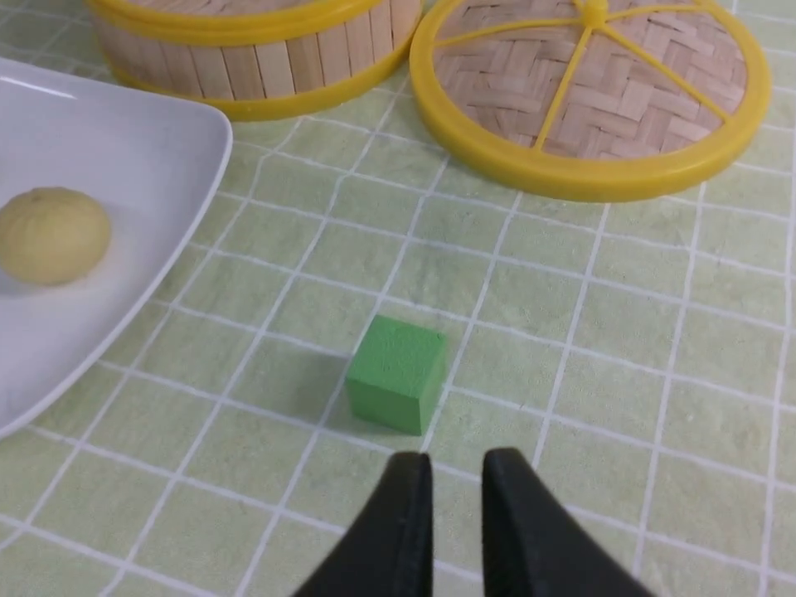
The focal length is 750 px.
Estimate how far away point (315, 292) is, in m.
0.393
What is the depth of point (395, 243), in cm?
41.2
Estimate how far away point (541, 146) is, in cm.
43.4
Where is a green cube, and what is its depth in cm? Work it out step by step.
Location: (394, 382)
Edge pixels: (381, 424), (412, 324)
Apparent span = √((412 - 381)² + (424 - 324)²) = 105 px
Actual span ≈ 4.7 cm
Distance from the camera = focal length × actual span / apparent span = 750 × 4.7 / 105 = 33.6 cm
